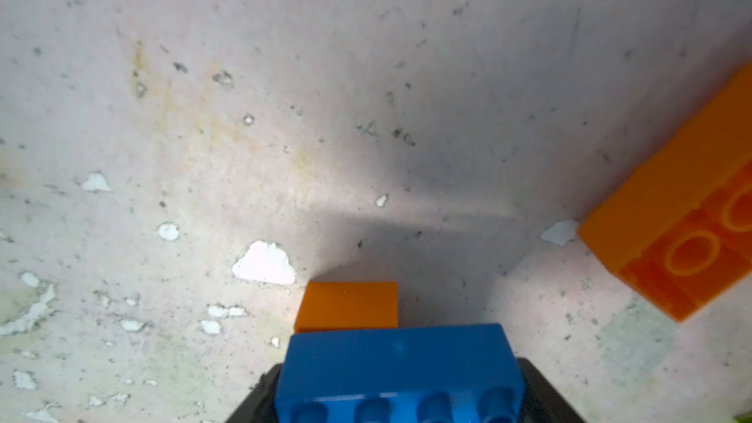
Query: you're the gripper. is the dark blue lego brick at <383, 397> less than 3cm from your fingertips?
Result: yes
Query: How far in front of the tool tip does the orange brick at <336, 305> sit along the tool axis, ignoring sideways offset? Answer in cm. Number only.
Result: 1.6
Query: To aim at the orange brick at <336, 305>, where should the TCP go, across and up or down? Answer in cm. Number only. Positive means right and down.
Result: -1.9, -0.9
